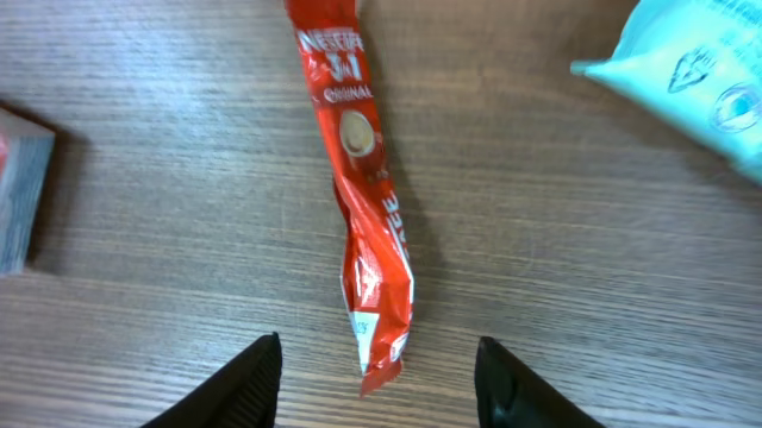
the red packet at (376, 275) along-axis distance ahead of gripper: 0.035 m
